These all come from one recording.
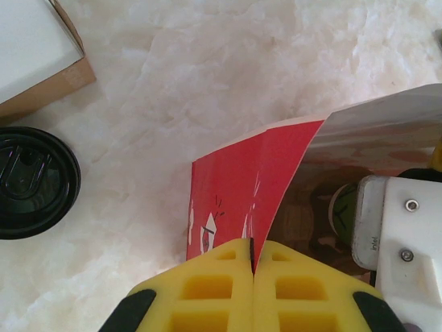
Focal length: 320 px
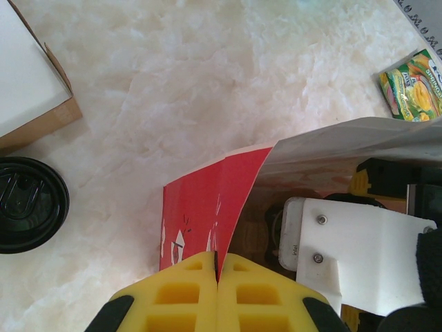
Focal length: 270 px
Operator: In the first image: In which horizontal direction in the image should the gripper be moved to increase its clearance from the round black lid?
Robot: Right
